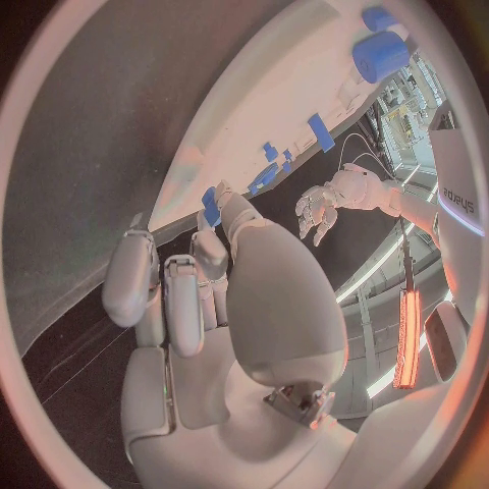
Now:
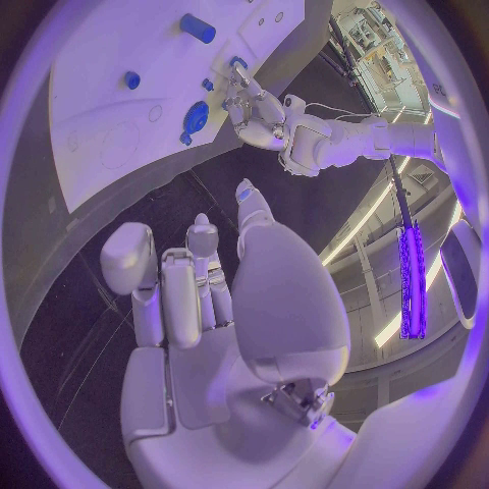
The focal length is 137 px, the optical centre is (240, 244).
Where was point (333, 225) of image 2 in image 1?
[341, 276]
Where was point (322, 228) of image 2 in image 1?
[331, 277]
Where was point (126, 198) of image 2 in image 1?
[189, 223]
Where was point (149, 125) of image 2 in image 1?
[240, 174]
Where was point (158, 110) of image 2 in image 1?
[251, 165]
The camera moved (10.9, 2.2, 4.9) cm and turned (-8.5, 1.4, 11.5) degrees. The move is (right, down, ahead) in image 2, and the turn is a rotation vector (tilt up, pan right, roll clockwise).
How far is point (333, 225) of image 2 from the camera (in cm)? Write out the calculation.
Same point in image 1: (341, 276)
Lens distortion: too large to triangulate
Depth: about 104.8 cm
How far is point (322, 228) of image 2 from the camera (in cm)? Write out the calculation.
Same point in image 1: (331, 277)
Lens distortion: too large to triangulate
Depth: about 105.0 cm
